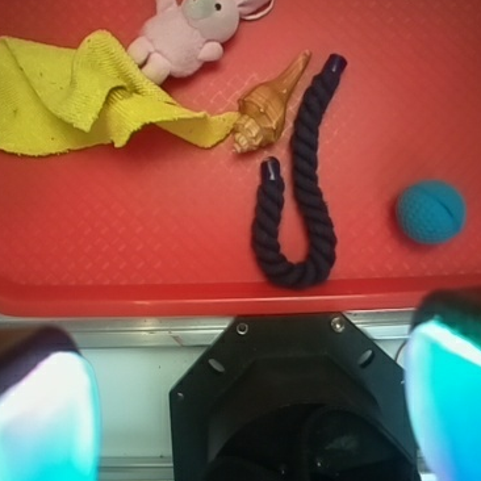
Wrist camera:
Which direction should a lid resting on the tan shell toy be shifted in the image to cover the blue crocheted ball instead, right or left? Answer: Right
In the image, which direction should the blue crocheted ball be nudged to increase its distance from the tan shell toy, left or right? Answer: Right
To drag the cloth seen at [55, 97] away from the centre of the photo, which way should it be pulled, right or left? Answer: Left
